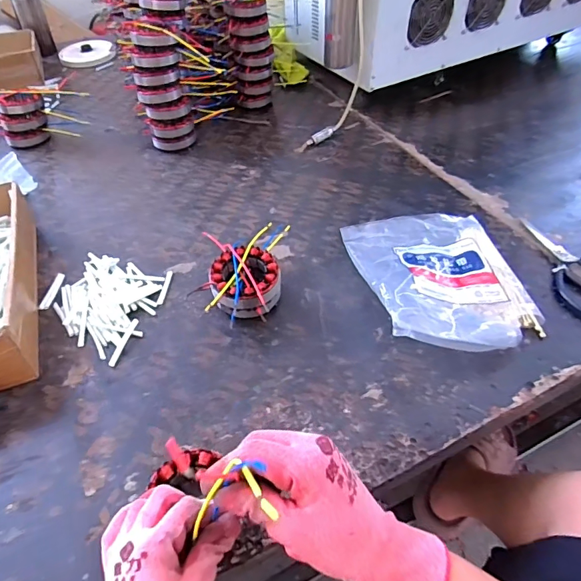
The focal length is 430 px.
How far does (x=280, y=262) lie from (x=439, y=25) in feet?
2.171

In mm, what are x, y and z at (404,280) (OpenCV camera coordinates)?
(136, -16, 533)

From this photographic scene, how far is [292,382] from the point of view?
19.62 inches

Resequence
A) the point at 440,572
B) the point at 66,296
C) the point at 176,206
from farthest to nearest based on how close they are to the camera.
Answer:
the point at 176,206 > the point at 66,296 > the point at 440,572

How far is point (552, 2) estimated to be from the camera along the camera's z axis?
38.50 inches

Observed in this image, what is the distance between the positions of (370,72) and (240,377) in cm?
69.7

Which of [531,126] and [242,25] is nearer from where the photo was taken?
[242,25]

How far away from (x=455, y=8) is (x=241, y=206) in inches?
25.21

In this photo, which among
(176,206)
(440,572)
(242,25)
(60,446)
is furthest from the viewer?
(242,25)

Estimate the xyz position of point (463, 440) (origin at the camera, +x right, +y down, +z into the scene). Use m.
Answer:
(0.172, 0.146, 0.467)

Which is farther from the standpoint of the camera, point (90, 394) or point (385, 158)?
point (385, 158)

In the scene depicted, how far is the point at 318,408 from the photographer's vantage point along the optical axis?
0.480 metres

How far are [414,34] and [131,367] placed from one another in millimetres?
837

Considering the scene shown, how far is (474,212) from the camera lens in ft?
2.242

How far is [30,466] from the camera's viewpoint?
43.1 centimetres

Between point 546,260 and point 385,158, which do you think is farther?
point 385,158

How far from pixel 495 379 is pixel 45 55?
54.39 inches

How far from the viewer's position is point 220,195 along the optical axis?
73.4 centimetres

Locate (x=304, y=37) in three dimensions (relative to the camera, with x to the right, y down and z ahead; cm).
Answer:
(3.3, -62.8, 99.0)

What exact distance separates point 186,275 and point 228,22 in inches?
21.90

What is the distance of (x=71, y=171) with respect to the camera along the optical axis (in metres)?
0.774

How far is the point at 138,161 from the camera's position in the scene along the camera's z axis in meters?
0.805

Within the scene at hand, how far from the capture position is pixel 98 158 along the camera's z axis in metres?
0.807
